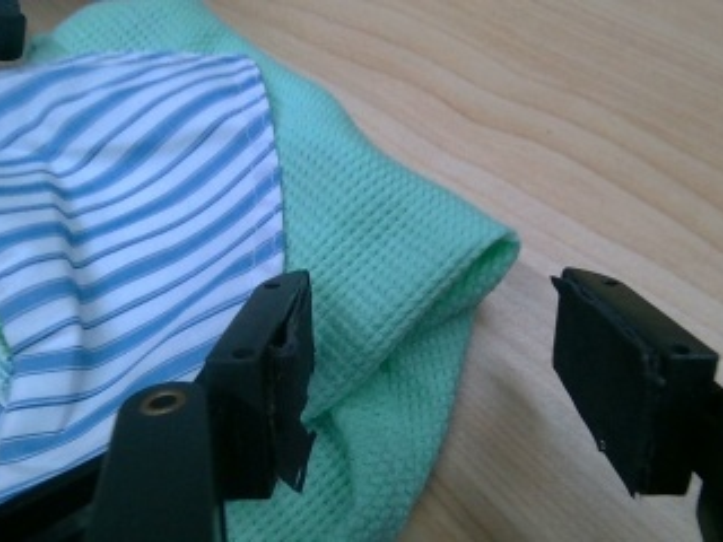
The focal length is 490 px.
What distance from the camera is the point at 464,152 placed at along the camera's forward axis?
0.494 feet

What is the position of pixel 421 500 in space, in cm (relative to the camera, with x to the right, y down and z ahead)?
(1.3, 5.0, 10.5)

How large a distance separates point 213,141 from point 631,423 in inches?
4.20

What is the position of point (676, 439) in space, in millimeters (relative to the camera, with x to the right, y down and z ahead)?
(43, 23, 64)

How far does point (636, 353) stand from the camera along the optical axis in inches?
2.65

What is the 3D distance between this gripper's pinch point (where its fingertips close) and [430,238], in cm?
2.1

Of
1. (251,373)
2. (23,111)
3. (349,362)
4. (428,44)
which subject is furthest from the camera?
(428,44)

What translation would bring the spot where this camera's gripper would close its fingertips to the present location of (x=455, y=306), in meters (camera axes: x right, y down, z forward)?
(0.003, 0.001, -0.013)

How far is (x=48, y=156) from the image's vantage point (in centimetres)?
12.4

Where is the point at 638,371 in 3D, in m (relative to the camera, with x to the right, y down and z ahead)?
(0.039, 0.014, 0.067)

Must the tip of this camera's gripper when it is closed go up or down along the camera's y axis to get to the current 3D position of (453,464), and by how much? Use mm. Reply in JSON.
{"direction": "down", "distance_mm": 38}

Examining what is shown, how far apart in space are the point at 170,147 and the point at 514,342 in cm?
9.8

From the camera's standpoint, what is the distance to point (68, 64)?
143 millimetres

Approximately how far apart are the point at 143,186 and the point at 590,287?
10.2 cm

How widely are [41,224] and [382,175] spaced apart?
0.240 ft

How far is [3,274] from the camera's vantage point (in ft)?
0.329

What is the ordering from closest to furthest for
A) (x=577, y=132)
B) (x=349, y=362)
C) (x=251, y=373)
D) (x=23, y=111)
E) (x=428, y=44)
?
(x=251, y=373), (x=349, y=362), (x=23, y=111), (x=577, y=132), (x=428, y=44)

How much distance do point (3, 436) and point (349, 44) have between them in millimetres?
153

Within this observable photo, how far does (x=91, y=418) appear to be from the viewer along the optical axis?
93 millimetres

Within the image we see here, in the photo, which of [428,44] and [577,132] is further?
[428,44]

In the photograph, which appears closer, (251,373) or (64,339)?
(251,373)

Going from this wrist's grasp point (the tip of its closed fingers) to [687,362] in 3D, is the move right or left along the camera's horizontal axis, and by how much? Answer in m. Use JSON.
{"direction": "right", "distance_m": 0.027}

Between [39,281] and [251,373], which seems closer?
[251,373]

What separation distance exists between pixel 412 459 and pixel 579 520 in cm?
4.5

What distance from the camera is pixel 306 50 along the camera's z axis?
0.177 metres

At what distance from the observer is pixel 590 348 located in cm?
8.0

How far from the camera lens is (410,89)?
0.165 m
